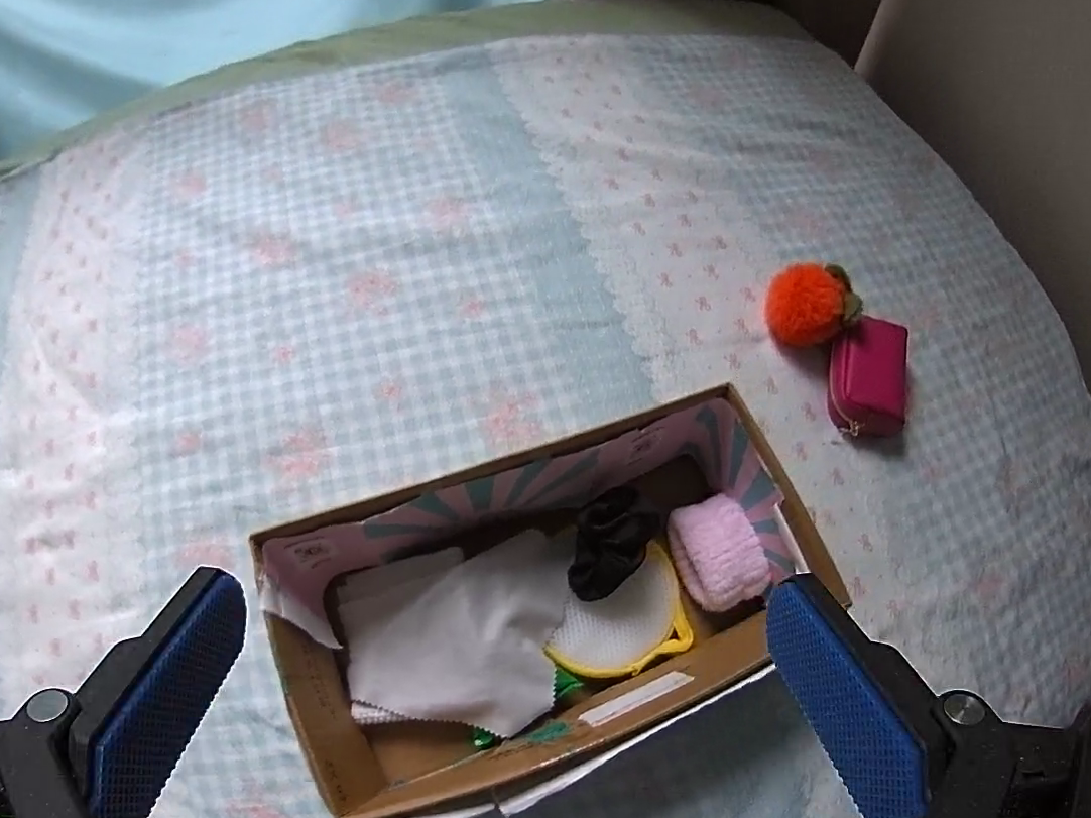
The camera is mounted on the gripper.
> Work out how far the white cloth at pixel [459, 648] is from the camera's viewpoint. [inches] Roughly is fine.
~14 inches
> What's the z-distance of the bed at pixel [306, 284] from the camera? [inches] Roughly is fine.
~21 inches
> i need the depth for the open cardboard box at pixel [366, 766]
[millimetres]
~330 millimetres
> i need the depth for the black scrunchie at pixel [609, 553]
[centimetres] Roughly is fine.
~38 centimetres
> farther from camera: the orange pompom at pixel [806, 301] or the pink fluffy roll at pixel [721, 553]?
The orange pompom
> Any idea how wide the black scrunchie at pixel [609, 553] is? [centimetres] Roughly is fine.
~5 centimetres
